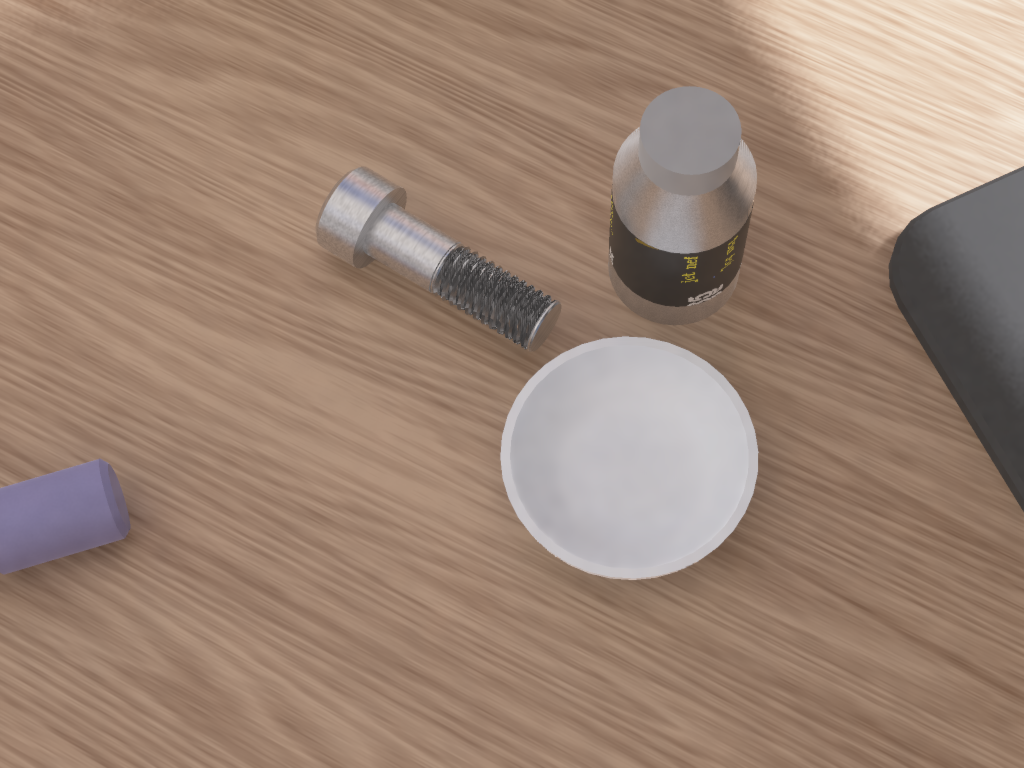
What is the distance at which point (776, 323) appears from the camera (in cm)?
63.6

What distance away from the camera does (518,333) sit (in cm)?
61.7

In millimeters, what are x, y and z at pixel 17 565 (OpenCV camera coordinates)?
(-155, 57, 595)

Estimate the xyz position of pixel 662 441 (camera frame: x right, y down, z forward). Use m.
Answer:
(0.049, 0.019, 0.617)

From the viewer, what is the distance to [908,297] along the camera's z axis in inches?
24.72

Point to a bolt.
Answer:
(429, 257)

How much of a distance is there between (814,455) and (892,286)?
0.07 metres

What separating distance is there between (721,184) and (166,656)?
0.744 feet

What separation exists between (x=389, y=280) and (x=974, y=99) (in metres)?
0.21

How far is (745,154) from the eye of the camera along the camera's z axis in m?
0.58

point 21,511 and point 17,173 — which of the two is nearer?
point 21,511

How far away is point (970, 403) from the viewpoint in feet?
2.01

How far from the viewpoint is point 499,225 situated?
65.3cm

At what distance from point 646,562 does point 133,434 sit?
175 mm

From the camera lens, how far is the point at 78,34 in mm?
686

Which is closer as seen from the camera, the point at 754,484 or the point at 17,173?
the point at 754,484

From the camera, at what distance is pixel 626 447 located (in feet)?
2.02

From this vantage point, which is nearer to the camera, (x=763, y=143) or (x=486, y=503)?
(x=486, y=503)
